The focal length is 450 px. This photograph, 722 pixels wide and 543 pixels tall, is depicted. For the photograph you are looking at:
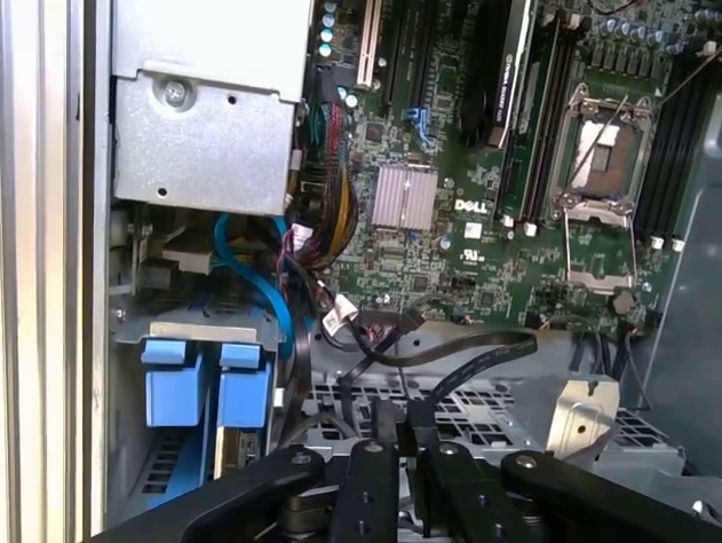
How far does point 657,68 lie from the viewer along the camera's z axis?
33.9 cm

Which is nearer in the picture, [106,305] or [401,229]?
[106,305]

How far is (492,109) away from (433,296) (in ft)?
0.480

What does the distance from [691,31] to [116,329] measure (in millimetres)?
437

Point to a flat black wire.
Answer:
(482, 360)

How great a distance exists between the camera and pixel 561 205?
351 mm

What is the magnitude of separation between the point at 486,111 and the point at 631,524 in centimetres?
23.2

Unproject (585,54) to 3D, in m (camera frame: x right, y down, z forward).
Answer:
(0.164, -0.159, 0.330)

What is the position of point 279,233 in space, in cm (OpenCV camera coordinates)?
(-4.4, -2.1, 24.6)

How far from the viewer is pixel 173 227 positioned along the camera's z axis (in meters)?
0.216

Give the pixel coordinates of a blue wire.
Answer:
(268,290)

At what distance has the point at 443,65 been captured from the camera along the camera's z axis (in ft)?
1.033

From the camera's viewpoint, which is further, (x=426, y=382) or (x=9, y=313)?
(x=426, y=382)

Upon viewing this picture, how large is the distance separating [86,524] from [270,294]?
0.422ft

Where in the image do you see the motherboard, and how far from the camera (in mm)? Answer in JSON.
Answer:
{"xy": [451, 225], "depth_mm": 344}

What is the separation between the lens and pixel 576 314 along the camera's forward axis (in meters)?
0.382

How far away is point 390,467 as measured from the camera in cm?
10.3

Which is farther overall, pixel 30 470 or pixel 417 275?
pixel 417 275

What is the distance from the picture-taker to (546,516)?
97mm

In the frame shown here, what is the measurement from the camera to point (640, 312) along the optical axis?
0.391 metres
